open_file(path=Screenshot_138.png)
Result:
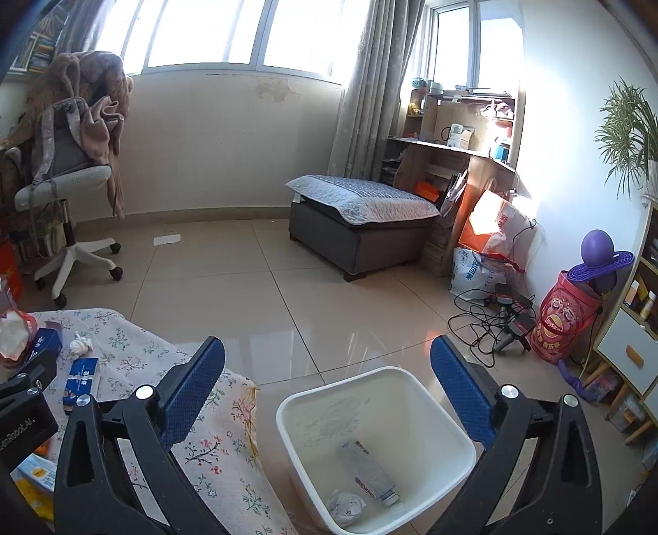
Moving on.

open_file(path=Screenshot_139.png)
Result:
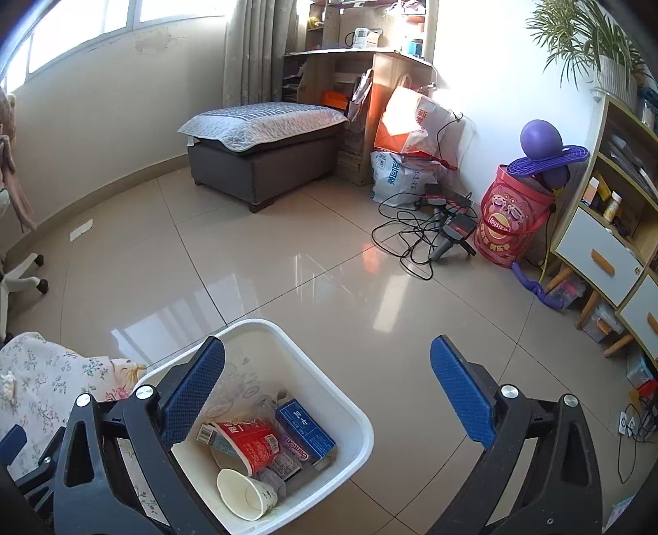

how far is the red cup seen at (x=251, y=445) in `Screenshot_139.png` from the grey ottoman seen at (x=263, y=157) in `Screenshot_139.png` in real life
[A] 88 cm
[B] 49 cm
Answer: [A]
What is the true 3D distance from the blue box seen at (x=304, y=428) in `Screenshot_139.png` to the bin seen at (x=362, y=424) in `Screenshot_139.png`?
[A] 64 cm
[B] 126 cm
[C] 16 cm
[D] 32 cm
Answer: [C]
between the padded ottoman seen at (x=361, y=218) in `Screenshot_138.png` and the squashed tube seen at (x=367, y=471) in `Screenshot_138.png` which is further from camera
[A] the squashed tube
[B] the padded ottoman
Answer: [B]
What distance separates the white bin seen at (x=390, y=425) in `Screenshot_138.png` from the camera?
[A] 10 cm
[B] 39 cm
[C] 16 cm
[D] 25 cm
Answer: [B]
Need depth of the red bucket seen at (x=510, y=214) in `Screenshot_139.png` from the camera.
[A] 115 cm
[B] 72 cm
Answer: [B]
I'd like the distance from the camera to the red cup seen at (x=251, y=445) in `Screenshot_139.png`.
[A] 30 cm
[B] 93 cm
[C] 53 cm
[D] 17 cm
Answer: [A]
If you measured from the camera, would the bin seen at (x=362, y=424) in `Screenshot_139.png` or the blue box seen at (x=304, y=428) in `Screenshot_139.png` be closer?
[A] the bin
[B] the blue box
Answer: [A]
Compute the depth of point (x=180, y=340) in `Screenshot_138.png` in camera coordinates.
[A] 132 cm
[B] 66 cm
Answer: [B]
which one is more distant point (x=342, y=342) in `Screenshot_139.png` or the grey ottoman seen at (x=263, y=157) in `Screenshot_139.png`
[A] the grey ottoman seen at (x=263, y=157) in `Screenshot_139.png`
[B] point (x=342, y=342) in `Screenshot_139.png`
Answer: [A]
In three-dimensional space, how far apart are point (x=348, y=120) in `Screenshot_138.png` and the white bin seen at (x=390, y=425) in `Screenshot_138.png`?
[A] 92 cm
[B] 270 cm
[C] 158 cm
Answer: [C]
